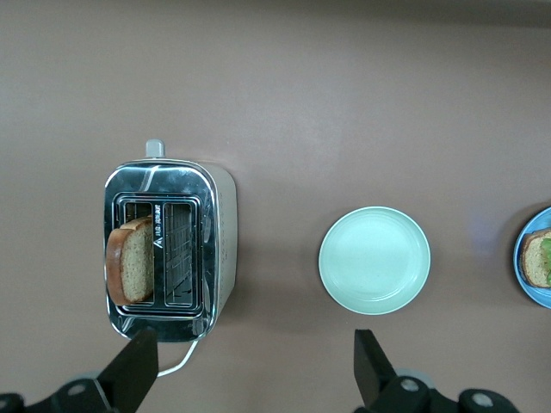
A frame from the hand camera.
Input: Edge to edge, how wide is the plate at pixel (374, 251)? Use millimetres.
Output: Something like 199 mm.
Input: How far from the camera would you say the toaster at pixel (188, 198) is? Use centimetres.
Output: I'd say 42.9 cm.
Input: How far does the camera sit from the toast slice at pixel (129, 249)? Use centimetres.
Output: It's about 41.0 cm away.
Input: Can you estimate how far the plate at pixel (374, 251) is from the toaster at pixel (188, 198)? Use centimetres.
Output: Roughly 35.3 cm.
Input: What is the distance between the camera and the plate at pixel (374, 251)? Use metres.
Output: The depth is 0.608 m.
